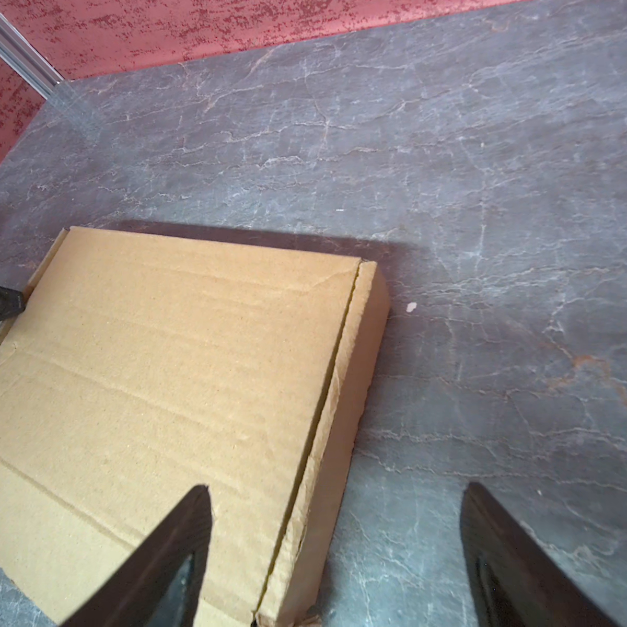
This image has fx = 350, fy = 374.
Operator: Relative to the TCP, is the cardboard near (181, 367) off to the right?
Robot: No.
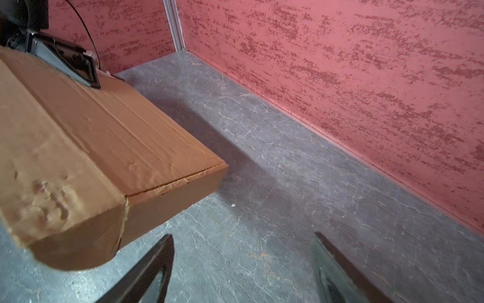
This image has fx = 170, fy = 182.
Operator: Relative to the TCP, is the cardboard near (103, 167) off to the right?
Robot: No.
